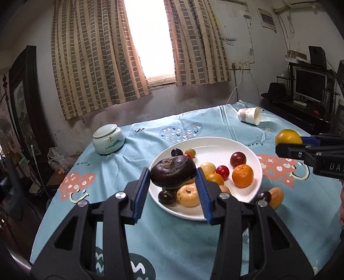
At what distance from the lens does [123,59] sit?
81.1cm

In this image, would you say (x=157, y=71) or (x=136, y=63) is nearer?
(x=136, y=63)

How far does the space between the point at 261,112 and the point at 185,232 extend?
57.9cm

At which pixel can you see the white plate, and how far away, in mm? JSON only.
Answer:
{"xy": [215, 144], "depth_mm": 362}

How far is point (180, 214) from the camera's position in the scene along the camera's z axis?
18.2 cm

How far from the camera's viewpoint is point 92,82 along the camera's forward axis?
0.912 metres

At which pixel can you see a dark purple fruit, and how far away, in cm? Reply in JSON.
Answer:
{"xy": [173, 175], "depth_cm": 11.0}

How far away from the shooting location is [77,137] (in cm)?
110.2

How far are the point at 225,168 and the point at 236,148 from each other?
3.80 inches

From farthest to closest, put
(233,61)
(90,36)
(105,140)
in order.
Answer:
1. (233,61)
2. (90,36)
3. (105,140)

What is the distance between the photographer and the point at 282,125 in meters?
0.366

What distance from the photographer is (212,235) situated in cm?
16.4

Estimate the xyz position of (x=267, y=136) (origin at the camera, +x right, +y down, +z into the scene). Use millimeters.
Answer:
(320, -2, 355)

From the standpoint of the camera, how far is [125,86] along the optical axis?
906 mm

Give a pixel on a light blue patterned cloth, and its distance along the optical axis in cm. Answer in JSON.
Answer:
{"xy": [172, 237], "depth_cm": 17.5}

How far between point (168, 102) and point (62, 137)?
1.208 meters

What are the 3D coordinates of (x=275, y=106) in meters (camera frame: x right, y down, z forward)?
(0.965, -0.281, 0.920)

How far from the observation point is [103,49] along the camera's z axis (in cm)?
75.2

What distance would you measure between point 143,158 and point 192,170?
0.301m

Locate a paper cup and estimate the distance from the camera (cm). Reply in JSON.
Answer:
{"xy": [249, 116], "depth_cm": 43.3}

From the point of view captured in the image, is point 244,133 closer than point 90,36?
Yes

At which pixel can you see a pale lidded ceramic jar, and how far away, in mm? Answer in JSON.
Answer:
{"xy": [109, 140], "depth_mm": 440}
